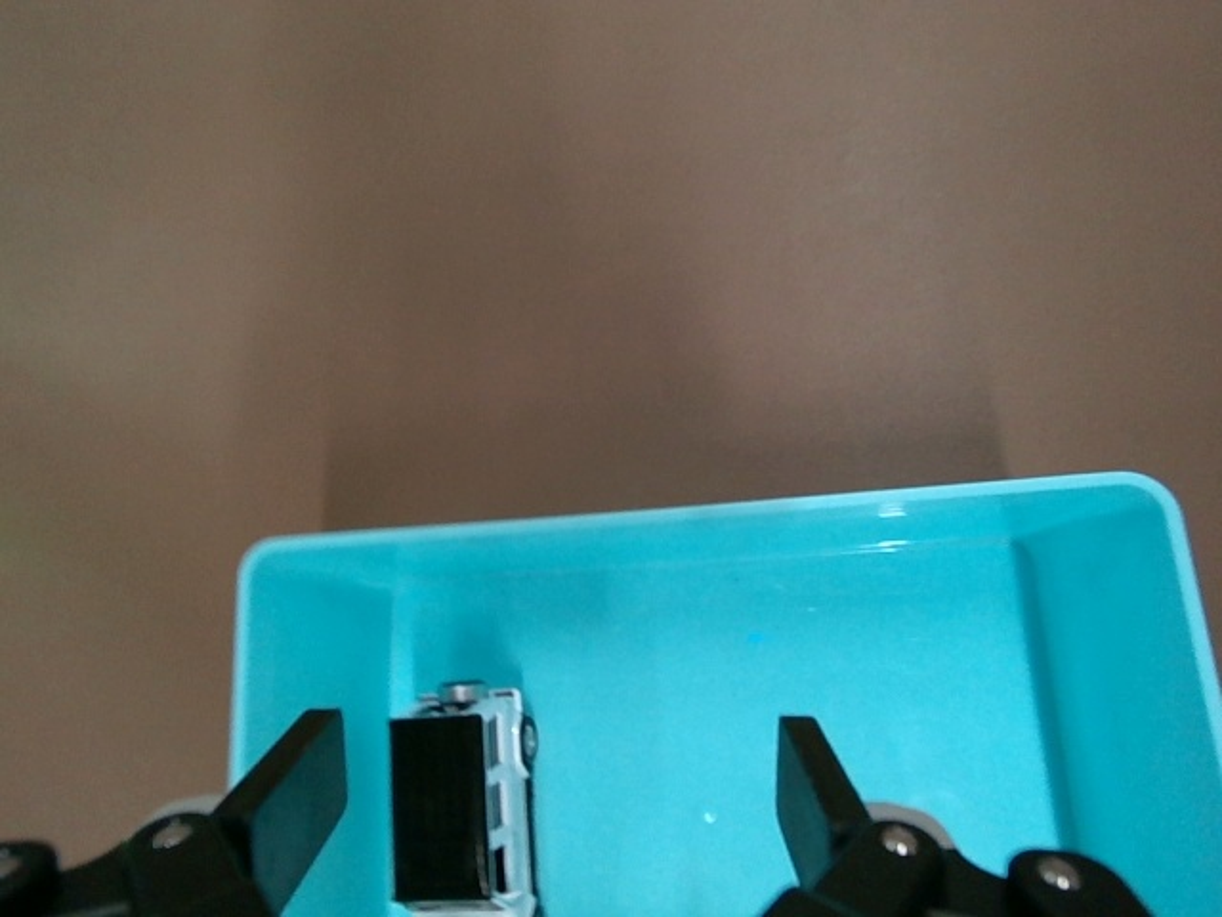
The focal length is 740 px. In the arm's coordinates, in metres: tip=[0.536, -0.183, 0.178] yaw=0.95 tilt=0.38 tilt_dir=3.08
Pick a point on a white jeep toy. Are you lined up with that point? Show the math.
White jeep toy: pixel (463, 799)
Where the gripper would land: (669, 668)
Gap right in the picture ≈ -0.079 m
Gap up in the picture ≈ -0.048 m
Picture right, in the arm's axes = (cos(yaw), sin(yaw)) = (cos(0.95), sin(0.95)) = (0.582, 0.813)
Picture up, in the arm's axes = (-sin(yaw), cos(yaw)) = (-0.813, 0.582)
Move = gap right × picture right + gap up × picture up = -0.079 × (0.582, 0.813) + (-0.048) × (-0.813, 0.582) = (-0.007, -0.092) m
New position = tip + move = (0.536, -0.183) + (-0.007, -0.092) = (0.529, -0.275) m
Distance to move = √((-0.007)² + (-0.092)²) = 0.092 m
Lined up (within 0.02 m)? 0.092 ≥ 0.02, so no
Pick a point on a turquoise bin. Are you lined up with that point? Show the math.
Turquoise bin: pixel (764, 522)
Where the gripper would land: (669, 668)
Gap right in the picture ≈ 0.046 m
Gap up in the picture ≈ 0.056 m
Picture right, in the arm's axes = (cos(yaw), sin(yaw)) = (cos(0.95), sin(0.95)) = (0.582, 0.813)
Picture up, in the arm's axes = (-sin(yaw), cos(yaw)) = (-0.813, 0.582)
Move = gap right × picture right + gap up × picture up = 0.046 × (0.582, 0.813) + 0.056 × (-0.813, 0.582) = (-0.019, 0.070) m
New position = tip + move = (0.536, -0.183) + (-0.019, 0.070) = (0.517, -0.113) m
Distance to move = √((-0.019)² + 0.070²) = 0.073 m
Lined up (within 0.02 m)? 0.073 ≥ 0.02, so no
